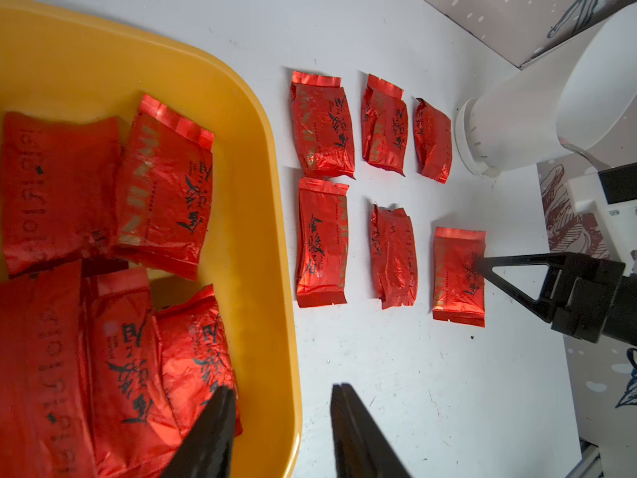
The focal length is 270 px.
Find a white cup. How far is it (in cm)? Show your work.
Location: (534, 106)
Edges: (540, 56), (591, 146)
Size in the image = √((591 − 540)² + (146 − 56)²) = 103 px
Physical size ≈ 12.5 cm
Distance from the camera = focal length × physical size / size in the image = 270 × 12.5 / 103 = 32.8 cm
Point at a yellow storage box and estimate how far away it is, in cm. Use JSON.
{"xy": [271, 202], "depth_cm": 16.8}
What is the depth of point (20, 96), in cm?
15.1
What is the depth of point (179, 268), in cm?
17.3
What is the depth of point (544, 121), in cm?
32.0
